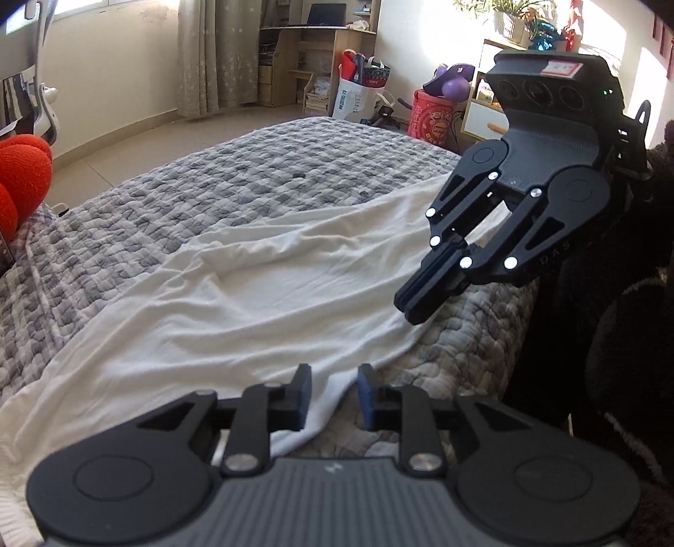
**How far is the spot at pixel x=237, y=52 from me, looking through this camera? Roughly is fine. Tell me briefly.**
The spot at pixel x=237, y=52 is at a depth of 1.75 metres.

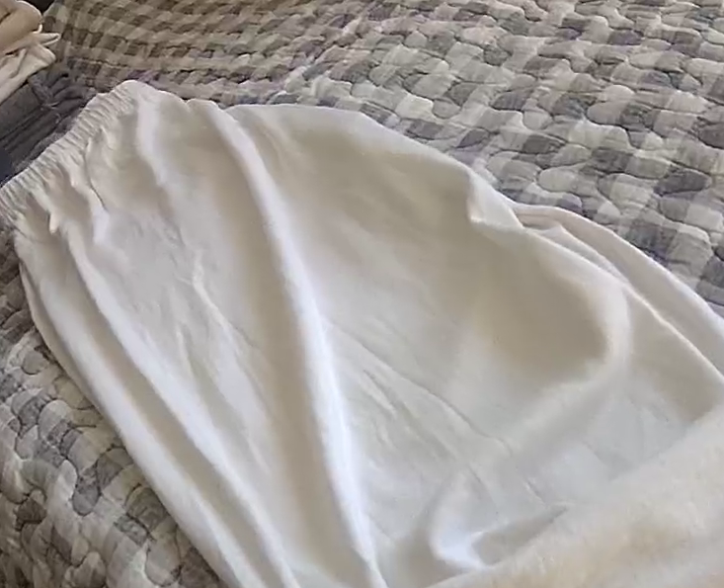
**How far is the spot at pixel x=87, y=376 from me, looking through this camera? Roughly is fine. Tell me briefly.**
The spot at pixel x=87, y=376 is at a depth of 0.28 metres.

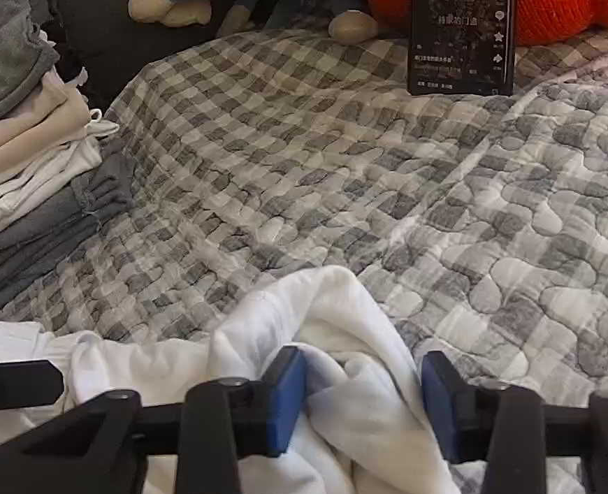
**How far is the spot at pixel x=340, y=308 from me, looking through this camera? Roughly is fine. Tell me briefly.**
The spot at pixel x=340, y=308 is at a depth of 0.15 metres.

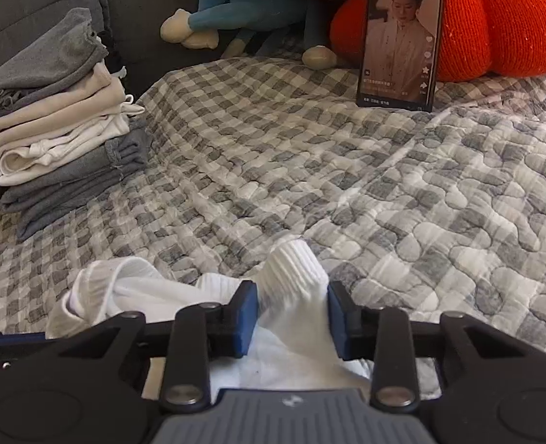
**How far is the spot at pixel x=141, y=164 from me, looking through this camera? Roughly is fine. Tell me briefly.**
The spot at pixel x=141, y=164 is at a depth of 0.39 metres.

